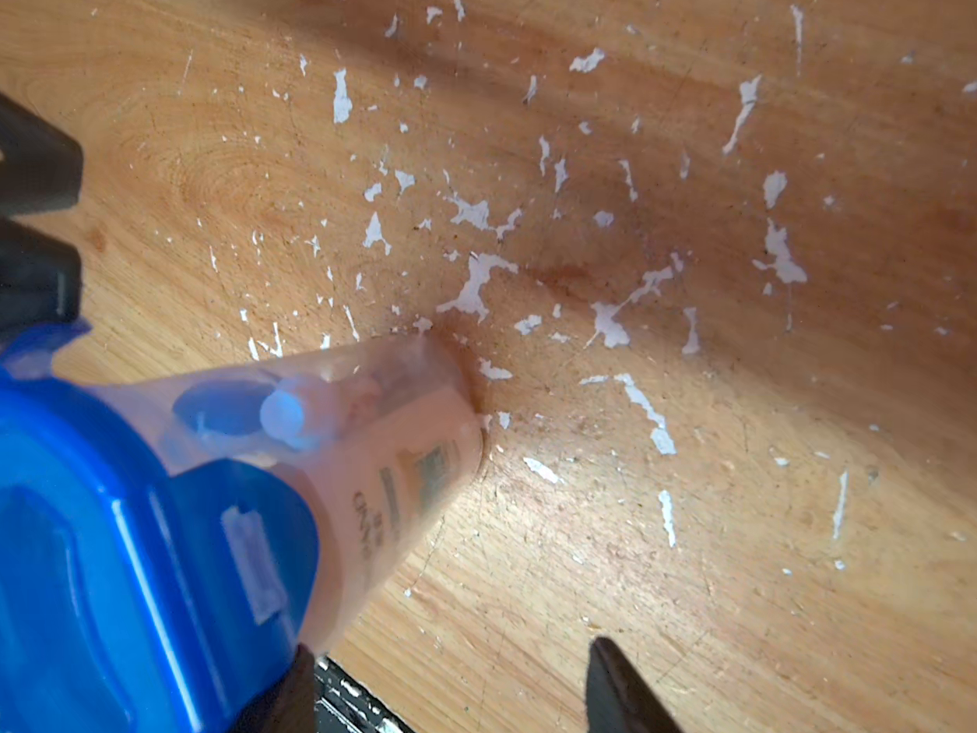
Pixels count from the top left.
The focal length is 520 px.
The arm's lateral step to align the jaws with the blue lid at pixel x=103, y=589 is 5.3 centimeters to the left.
